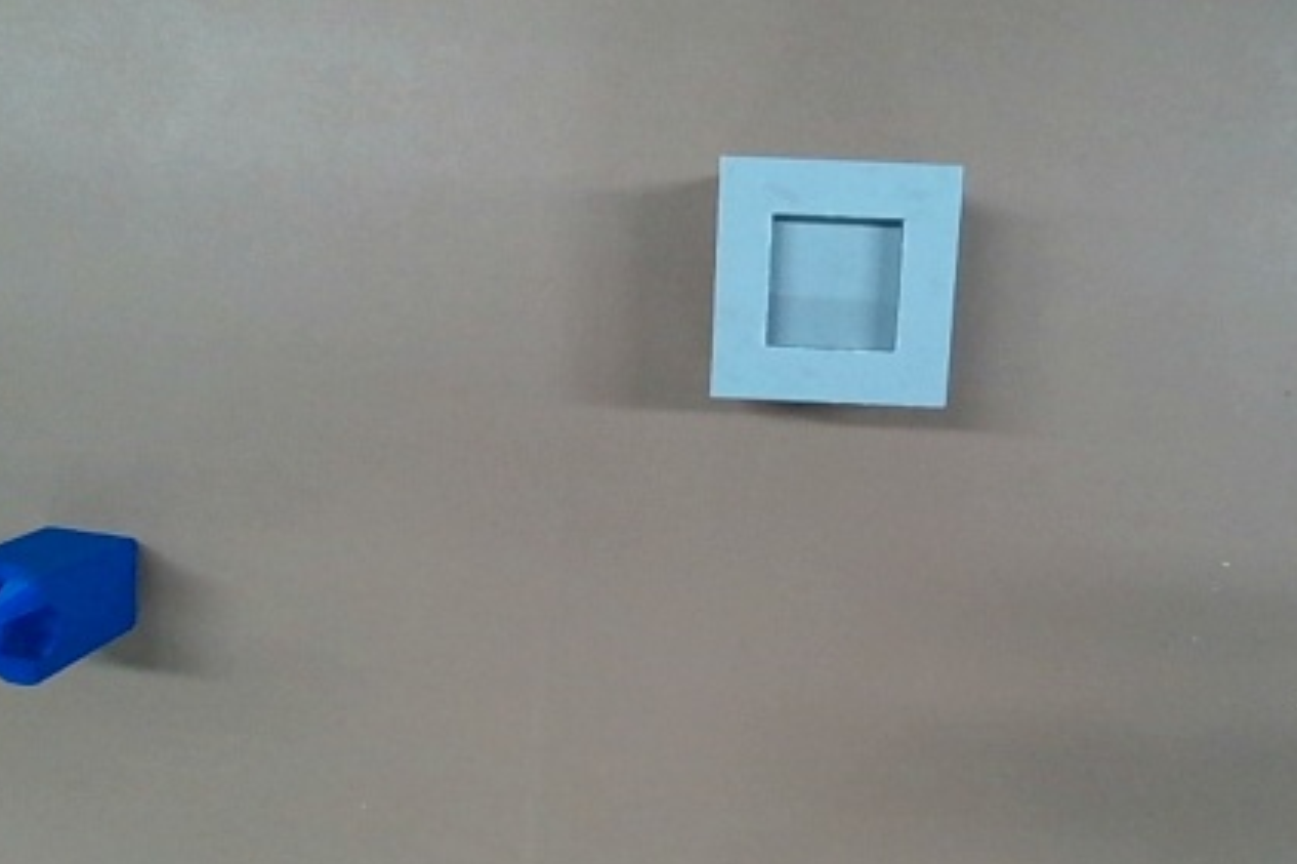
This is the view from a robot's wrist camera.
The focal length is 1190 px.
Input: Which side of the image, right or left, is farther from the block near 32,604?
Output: right
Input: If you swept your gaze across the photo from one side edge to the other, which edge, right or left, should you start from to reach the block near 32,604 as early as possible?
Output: left
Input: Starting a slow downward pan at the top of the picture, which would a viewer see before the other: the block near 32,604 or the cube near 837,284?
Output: the cube
